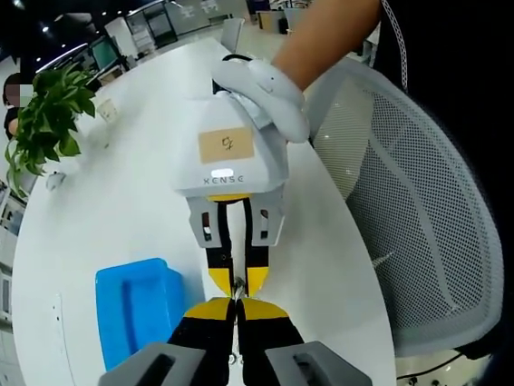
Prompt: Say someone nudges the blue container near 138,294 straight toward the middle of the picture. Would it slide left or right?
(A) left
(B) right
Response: B

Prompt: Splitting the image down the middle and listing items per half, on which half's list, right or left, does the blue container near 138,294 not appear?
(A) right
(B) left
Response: A

